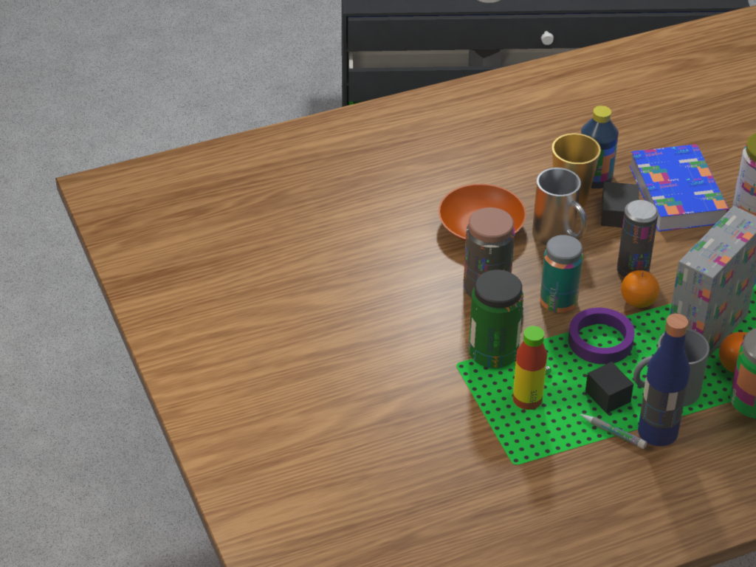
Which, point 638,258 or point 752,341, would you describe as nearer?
point 752,341

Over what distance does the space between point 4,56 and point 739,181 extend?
2.312 metres

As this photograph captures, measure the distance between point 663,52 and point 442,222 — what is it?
0.674 meters

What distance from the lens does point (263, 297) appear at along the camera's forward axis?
2.877 m

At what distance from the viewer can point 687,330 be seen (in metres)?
2.701

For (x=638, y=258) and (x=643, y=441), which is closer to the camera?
(x=643, y=441)

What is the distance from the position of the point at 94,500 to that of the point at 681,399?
56.12 inches

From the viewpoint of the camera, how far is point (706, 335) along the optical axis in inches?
107.40

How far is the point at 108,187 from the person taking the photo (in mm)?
3069

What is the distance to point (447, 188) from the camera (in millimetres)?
3076

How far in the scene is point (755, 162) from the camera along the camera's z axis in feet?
9.616

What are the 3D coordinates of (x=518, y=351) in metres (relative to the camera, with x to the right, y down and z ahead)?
(0.207, 0.100, 2.649)

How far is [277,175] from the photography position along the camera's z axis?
3097 millimetres

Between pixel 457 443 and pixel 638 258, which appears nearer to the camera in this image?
pixel 457 443

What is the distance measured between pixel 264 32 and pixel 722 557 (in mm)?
2557

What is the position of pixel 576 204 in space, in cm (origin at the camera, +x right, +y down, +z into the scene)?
(32.0, -12.8, 290.4)

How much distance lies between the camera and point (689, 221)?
3000 millimetres

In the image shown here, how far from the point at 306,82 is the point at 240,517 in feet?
7.178

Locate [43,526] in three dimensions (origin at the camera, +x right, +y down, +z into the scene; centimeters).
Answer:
(-65.7, 47.6, 352.7)

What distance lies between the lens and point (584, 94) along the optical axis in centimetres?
327.1

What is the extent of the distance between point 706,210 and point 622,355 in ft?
1.181
